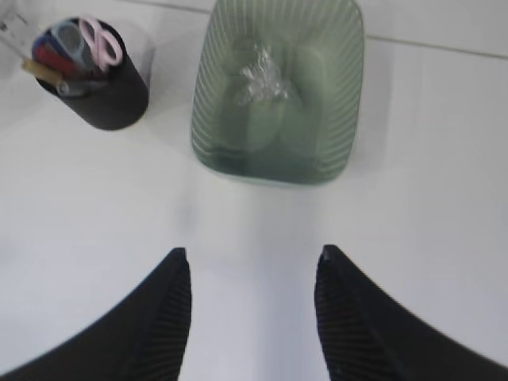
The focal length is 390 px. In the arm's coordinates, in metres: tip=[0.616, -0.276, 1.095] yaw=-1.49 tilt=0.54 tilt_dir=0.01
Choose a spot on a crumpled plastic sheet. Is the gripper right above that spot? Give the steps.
Crumpled plastic sheet: at (261, 73)
Where the gripper would land: (236, 229)
Gap right in the image ~ 0.031 m
Gap up in the image ~ 0.180 m
Image right, in the arm's axes = (cos(yaw), sin(yaw)) = (cos(-1.49), sin(-1.49)) = (0.081, -0.997)
Image up, in the arm's axes = (-sin(yaw), cos(yaw)) = (0.997, 0.081)
Move = gap right * image right + gap up * image up = 0.031 * (0.081, -0.997) + 0.180 * (0.997, 0.081) = (0.182, -0.016) m
Target = tip + move = (0.616, -0.276) + (0.182, -0.016) = (0.798, -0.292) m
Distance to move = sqrt(0.182**2 + (-0.016)**2) = 0.183 m
Lined up (within 0.02 m)? 0.183 >= 0.02, so no
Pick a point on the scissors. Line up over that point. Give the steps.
Scissors: at (99, 41)
Where the gripper would land: (236, 229)
Gap right in the image ~ -0.123 m
Gap up in the image ~ 0.173 m
Image right, in the arm's axes = (cos(yaw), sin(yaw)) = (cos(-1.49), sin(-1.49)) = (0.081, -0.997)
Image up, in the arm's axes = (-sin(yaw), cos(yaw)) = (0.997, 0.081)
Move = gap right * image right + gap up * image up = -0.123 * (0.081, -0.997) + 0.173 * (0.997, 0.081) = (0.163, 0.137) m
Target = tip + move = (0.616, -0.276) + (0.163, 0.137) = (0.779, -0.139) m
Distance to move = sqrt(0.163**2 + 0.137**2) = 0.213 m
Lined up before moving (within 0.02 m)? 0.213 >= 0.02, so no
